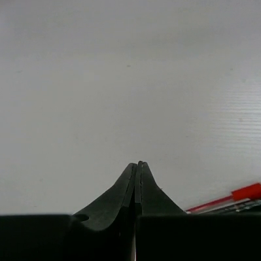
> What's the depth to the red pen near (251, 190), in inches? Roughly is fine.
10 in, roughly.
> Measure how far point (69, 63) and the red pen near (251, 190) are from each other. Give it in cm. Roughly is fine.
Roughly 29 cm in a straight line.
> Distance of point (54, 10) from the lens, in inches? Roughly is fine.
16 in from the camera.
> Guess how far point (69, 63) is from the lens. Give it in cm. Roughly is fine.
Its depth is about 38 cm.
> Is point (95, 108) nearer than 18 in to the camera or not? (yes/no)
yes
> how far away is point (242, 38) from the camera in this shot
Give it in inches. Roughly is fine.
The camera is 11 in from point (242, 38).
